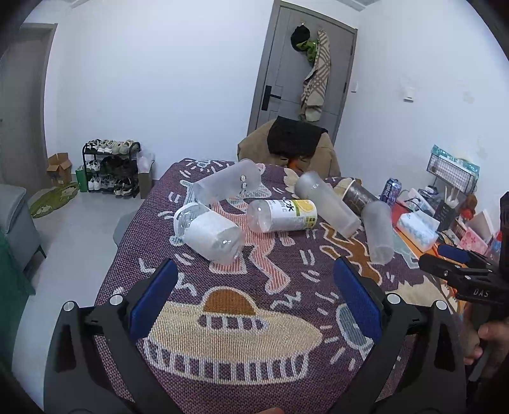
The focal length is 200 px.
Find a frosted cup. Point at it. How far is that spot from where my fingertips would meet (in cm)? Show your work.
Where the fingertips would meet: at (254, 255), depth ≈ 13.1 cm
Frosted cup: at (242, 175), depth ≈ 45.4 cm
Ahead = object depth - fingertip depth = 45.4 - 13.1 = 32.3 cm
Right of the fingertips ≈ -2.7 cm
Down from the fingertips ≈ -10.1 cm
Total distance = √(ahead² + right² + down²) = √(32.3² + (-2.7)² + (-10.1)²) = 33.9 cm
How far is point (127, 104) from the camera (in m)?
1.38
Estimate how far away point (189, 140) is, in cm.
168.8
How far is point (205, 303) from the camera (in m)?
0.23
